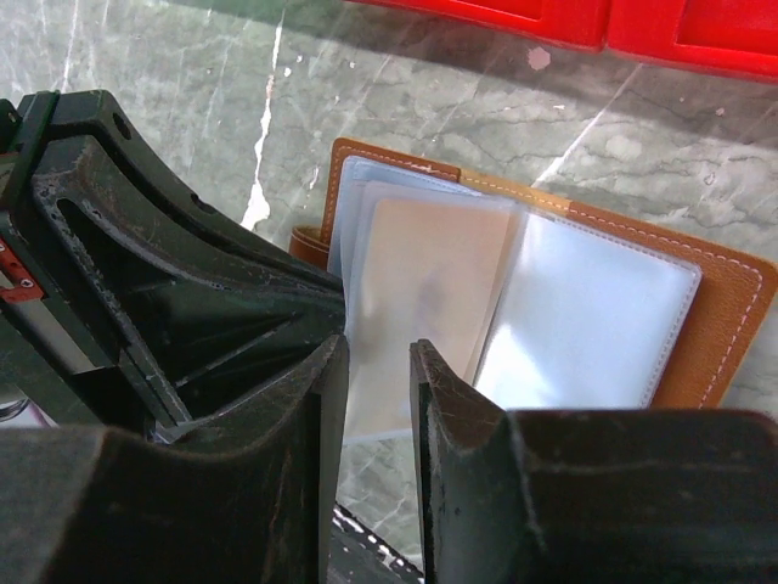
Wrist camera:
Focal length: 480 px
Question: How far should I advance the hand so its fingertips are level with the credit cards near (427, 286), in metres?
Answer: 0.018 m

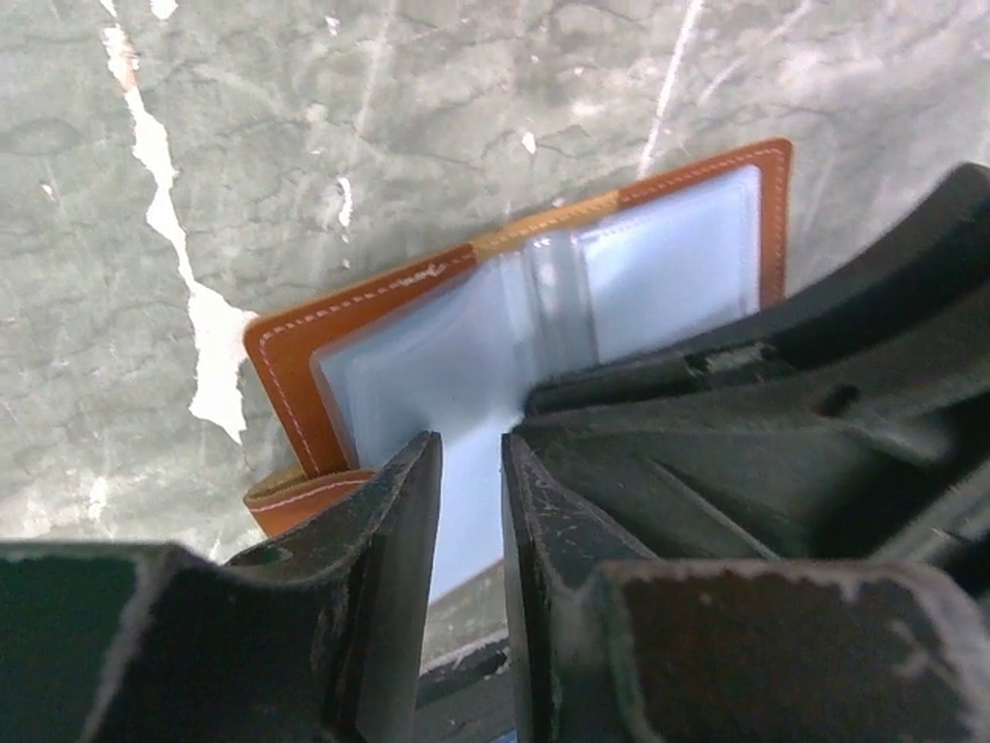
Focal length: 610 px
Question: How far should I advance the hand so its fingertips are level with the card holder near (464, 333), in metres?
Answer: 0.027 m

